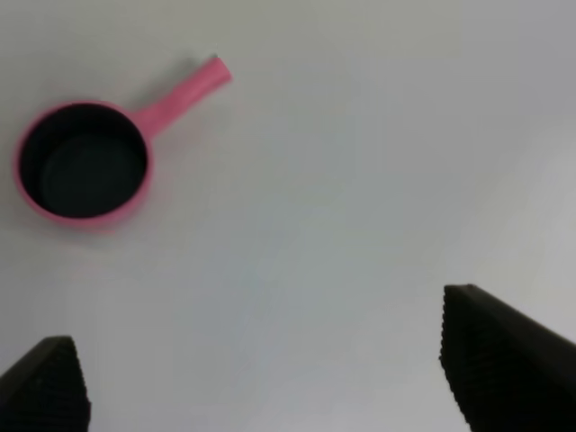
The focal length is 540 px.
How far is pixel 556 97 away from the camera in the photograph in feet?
1.49

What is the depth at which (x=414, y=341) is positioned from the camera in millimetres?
390

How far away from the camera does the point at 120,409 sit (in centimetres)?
35.0

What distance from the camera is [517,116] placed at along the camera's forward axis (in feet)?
1.46

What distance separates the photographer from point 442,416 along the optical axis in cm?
38.0

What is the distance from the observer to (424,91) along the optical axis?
1.437 feet

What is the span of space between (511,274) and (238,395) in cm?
22.0

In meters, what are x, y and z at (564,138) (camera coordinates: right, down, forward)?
(0.227, -0.066, 0.445)

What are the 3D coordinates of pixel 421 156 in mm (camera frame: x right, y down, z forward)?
(106, -50, 425)

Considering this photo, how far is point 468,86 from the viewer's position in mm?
444

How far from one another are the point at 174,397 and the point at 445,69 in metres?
0.33

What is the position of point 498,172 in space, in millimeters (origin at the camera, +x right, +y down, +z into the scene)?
(167, -37, 430)

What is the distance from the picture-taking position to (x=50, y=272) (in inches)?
14.35

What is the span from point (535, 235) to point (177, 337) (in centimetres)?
27.9

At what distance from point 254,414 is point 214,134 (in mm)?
201

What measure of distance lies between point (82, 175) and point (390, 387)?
0.26 m

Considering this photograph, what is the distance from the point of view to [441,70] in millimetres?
444

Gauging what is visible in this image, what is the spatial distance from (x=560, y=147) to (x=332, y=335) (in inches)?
9.56
